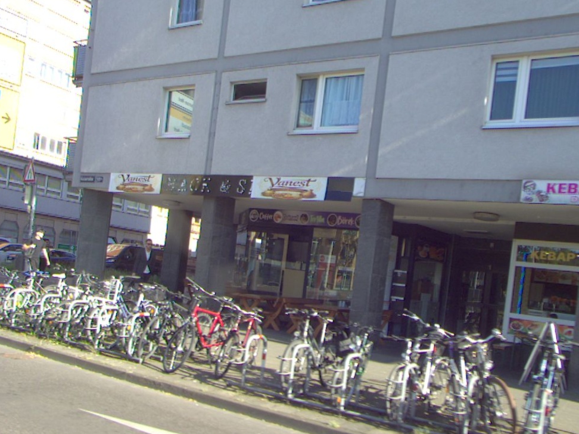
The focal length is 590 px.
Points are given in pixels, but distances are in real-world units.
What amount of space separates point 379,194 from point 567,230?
415 cm

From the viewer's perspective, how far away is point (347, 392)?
704 centimetres

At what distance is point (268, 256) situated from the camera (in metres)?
16.9

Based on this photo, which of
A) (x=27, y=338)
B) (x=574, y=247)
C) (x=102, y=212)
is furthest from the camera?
(x=102, y=212)

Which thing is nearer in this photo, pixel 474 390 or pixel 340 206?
pixel 474 390

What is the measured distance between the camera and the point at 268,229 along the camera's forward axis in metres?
16.7

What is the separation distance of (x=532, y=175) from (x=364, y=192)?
10.9 feet

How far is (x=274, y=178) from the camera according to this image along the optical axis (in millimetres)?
13643

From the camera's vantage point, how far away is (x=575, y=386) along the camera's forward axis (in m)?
9.80

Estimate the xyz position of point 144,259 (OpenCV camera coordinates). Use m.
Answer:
(-4.02, 1.16, 16.35)

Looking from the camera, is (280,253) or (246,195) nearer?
(246,195)

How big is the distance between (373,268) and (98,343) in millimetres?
5811

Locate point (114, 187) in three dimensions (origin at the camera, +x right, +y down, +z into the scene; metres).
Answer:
(-4.86, -0.75, 16.56)

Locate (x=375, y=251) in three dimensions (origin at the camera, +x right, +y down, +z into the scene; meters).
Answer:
(1.81, 0.71, 12.27)

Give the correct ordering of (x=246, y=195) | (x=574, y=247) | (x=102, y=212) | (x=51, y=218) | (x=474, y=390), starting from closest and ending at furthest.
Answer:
(x=474, y=390) < (x=574, y=247) < (x=246, y=195) < (x=102, y=212) < (x=51, y=218)

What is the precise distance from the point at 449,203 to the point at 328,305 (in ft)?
16.2

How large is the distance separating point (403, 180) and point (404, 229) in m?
3.69

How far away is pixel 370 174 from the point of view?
12370mm

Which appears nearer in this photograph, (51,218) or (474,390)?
(474,390)

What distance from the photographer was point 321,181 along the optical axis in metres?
12.9

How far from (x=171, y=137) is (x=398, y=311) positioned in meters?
7.25

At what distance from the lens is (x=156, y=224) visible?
6080cm

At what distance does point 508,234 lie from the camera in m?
15.3
